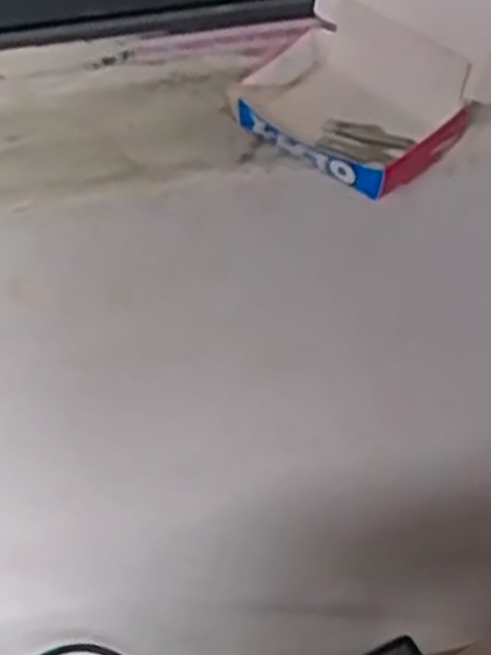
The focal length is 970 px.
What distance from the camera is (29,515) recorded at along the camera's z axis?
0.393 metres

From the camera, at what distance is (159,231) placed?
1.036 ft

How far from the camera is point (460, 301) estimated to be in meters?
0.360

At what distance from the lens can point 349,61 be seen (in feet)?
1.088

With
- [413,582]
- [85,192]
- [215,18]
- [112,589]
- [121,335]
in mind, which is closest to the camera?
[85,192]

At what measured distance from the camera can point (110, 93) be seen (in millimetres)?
333

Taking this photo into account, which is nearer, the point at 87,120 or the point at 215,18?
the point at 87,120

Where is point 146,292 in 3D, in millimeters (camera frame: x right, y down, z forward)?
(-33, -11, 333)

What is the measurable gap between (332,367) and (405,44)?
118mm

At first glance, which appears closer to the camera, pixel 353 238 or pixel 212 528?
pixel 353 238

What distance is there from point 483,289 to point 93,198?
14.5 centimetres

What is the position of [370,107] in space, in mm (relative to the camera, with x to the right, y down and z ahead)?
(41, -71, 326)

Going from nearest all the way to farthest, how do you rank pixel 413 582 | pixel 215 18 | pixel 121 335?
pixel 121 335
pixel 215 18
pixel 413 582

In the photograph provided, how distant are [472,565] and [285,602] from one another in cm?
10.0

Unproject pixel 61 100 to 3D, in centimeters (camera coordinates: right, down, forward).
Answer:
(-5.9, -7.2, 33.1)

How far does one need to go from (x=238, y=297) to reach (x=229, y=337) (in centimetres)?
1.8

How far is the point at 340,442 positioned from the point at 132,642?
0.168 m

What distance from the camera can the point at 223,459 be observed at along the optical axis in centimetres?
39.0

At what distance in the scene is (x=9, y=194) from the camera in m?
0.305

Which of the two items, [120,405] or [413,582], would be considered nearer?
[120,405]

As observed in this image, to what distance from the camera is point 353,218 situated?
1.058 feet

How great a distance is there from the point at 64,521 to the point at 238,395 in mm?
96

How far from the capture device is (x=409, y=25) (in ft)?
1.053
